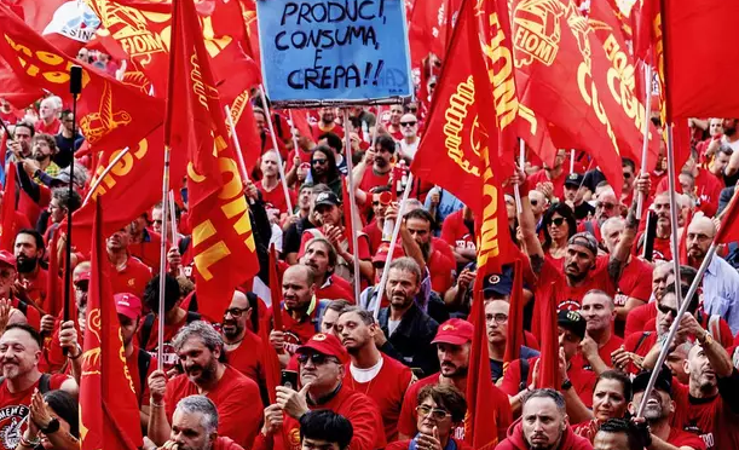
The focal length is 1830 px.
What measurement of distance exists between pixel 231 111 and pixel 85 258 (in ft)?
6.06

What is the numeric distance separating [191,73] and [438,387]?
2460 mm

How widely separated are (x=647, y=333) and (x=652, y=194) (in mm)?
4782

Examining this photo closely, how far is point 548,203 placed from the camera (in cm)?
1462

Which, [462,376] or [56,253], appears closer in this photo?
[462,376]

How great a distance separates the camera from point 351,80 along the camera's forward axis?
11470mm

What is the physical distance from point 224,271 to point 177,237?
3.40 meters

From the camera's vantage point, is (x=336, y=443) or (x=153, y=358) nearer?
(x=336, y=443)

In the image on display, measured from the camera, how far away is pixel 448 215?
14.6 metres

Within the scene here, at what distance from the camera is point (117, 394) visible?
9.49 meters

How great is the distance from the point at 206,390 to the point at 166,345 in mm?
1288

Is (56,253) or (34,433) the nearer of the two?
(34,433)

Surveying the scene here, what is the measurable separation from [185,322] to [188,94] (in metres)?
1.95

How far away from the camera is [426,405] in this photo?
9186 millimetres

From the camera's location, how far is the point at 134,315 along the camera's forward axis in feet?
35.8

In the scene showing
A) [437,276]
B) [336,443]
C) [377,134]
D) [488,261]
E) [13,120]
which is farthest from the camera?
[13,120]

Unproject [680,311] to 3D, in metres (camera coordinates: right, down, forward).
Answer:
(1.50, 0.42, 8.83)

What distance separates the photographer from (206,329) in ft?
33.1

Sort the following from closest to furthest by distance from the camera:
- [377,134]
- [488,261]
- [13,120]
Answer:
1. [488,261]
2. [377,134]
3. [13,120]

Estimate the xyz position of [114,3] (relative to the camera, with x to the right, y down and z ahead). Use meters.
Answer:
(-1.75, -1.52, 12.55)

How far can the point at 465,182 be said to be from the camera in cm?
1067

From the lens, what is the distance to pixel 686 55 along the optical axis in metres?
9.29

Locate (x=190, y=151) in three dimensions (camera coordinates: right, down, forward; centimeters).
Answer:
(-101, -41, 1033)
